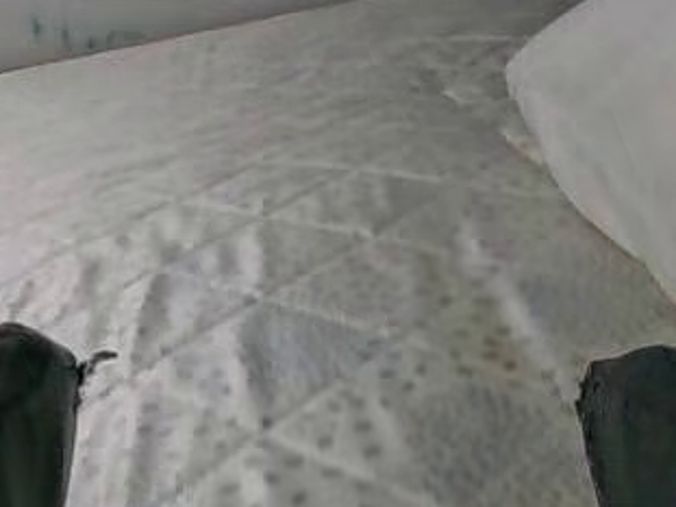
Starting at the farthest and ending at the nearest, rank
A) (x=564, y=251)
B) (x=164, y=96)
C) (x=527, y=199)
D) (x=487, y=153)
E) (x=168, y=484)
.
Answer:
(x=164, y=96) > (x=487, y=153) > (x=527, y=199) > (x=564, y=251) > (x=168, y=484)

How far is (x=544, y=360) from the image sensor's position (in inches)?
16.78

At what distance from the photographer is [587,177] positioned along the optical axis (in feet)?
1.729

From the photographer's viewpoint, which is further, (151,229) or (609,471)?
(151,229)

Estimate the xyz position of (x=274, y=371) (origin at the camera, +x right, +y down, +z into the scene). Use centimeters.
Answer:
(-3.2, 6.0, 44.6)

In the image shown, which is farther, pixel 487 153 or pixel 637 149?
pixel 487 153

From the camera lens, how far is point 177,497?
1.196 ft

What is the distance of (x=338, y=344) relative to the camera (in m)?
0.463

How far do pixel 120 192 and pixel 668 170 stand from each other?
464 millimetres

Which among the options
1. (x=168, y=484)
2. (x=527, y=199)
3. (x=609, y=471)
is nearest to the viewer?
(x=609, y=471)

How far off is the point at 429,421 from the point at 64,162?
585 mm

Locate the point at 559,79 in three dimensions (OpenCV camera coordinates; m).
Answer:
(0.140, -0.109, 0.591)

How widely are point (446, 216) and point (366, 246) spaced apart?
0.062 metres

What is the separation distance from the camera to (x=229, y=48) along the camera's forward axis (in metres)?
1.226

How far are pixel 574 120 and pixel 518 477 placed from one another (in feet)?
0.882

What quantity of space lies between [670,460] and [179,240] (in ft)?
1.852

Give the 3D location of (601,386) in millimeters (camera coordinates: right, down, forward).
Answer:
(29, 15, 99)

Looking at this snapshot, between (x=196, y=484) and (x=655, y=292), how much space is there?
25.7 cm

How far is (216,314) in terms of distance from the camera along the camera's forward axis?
51.5 centimetres

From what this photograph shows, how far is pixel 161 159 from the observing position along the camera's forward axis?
80.8 cm

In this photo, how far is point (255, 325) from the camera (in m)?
0.496

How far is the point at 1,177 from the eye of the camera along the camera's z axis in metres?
0.853
